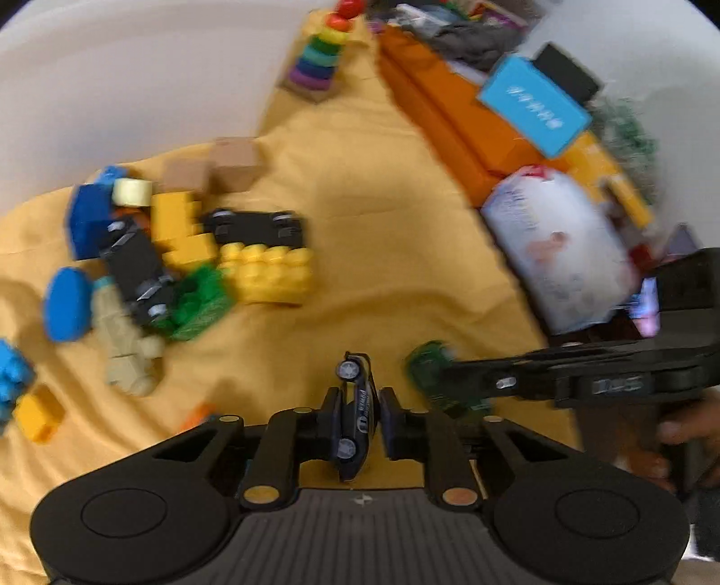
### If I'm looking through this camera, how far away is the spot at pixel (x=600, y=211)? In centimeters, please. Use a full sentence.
From the viewpoint of this photo, the spot at pixel (x=600, y=211) is 29.5 cm away.

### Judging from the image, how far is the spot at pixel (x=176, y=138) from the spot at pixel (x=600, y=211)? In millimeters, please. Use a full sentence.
The 3D distance between the spot at pixel (x=176, y=138) and the spot at pixel (x=600, y=211) comes to 412 mm.

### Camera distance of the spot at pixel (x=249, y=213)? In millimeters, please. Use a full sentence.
Measured from the camera, the spot at pixel (x=249, y=213) is 180 mm away.

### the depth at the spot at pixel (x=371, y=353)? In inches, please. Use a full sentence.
Seen from the camera, the spot at pixel (x=371, y=353) lies at a depth of 7.3 in.

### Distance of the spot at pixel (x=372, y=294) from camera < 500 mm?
yes

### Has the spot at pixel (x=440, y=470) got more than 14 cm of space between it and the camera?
no

